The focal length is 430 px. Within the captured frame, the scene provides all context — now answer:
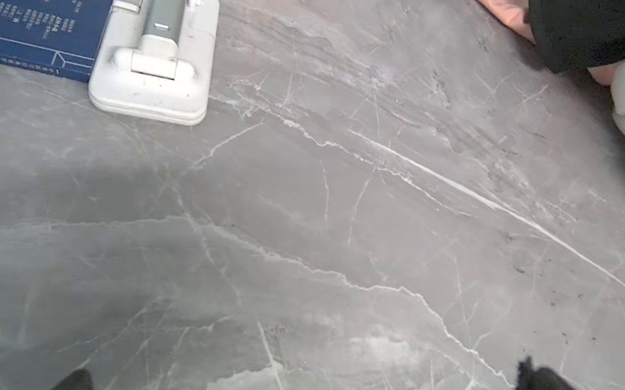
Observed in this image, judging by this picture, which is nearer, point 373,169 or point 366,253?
point 366,253

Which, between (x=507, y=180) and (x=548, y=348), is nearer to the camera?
(x=548, y=348)

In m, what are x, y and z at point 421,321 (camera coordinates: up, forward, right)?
(-0.068, 0.263, 0.064)

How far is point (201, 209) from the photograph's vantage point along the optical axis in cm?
24.5

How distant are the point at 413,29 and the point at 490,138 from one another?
11.5 centimetres

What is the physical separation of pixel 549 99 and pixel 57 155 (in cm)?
40.7

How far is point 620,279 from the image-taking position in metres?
0.334

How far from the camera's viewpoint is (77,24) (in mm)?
254

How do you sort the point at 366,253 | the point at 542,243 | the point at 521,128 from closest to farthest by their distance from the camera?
the point at 366,253
the point at 542,243
the point at 521,128

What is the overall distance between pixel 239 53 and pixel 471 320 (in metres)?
0.225

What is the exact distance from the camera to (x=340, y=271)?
0.259m

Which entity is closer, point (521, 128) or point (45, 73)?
point (45, 73)

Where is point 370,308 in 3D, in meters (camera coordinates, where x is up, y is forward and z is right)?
(-0.059, 0.255, 0.033)

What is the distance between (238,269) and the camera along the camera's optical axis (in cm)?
23.9

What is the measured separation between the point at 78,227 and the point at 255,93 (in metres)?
0.132

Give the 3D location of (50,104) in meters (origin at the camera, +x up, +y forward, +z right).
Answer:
(0.049, 0.240, -0.147)

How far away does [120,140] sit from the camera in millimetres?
245

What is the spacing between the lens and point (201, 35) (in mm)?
281

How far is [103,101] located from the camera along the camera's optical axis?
9.42 inches

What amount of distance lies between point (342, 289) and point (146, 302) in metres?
0.104

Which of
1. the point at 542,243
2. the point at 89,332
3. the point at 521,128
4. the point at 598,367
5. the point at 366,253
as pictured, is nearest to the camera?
the point at 89,332

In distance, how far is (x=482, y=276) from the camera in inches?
11.44

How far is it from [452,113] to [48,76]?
287 mm
